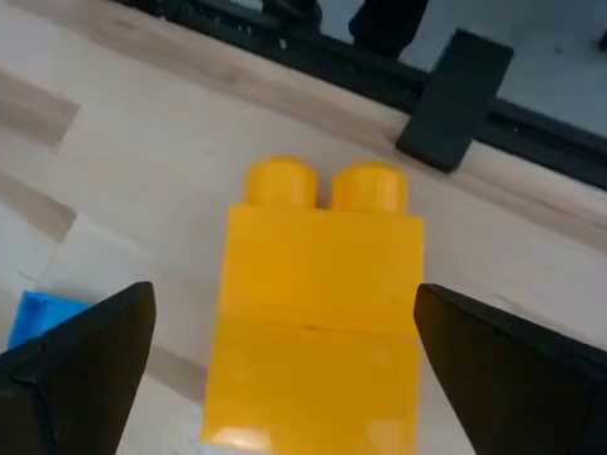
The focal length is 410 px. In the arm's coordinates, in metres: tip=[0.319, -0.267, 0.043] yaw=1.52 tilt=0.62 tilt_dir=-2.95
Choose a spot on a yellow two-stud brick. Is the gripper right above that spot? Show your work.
Yellow two-stud brick: pixel (316, 321)
Spot straight below the gripper: (297, 309)
Gap right in the picture ≈ 0.006 m
Gap up in the picture ≈ -0.004 m
Picture right, in the arm's axes = (cos(yaw), sin(yaw)) = (cos(1.52), sin(1.52)) = (0.051, 0.999)
Picture up, in the arm's axes = (-sin(yaw), cos(yaw)) = (-0.999, 0.051)
Move = gap right × picture right + gap up × picture up = 0.006 × (0.051, 0.999) + (-0.004) × (-0.999, 0.051) = (0.004, 0.006) m
Goal = tip + move = (0.319, -0.267) + (0.004, 0.006) = (0.323, -0.261) m
Length of the move = √(0.004² + 0.006²) = 0.007 m
Lined up (within 0.02 m)? 0.007 < 0.02, so yes
